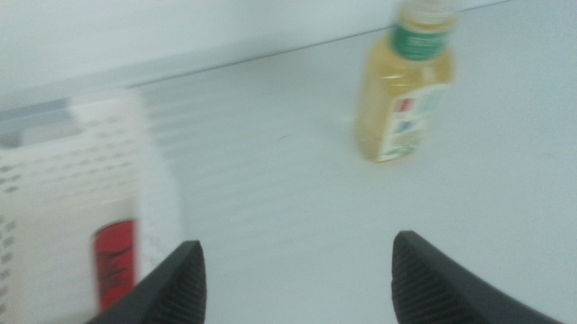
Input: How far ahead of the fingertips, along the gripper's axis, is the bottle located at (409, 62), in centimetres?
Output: 22.2 cm
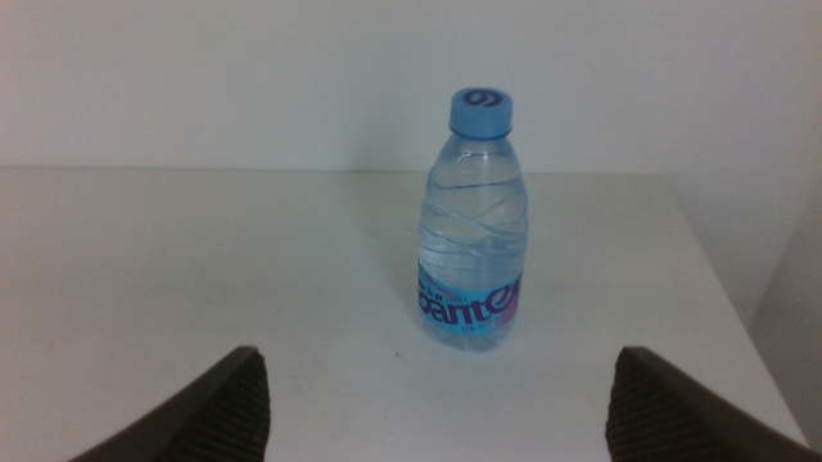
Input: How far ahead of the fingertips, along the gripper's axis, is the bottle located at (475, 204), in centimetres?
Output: 19.5 cm
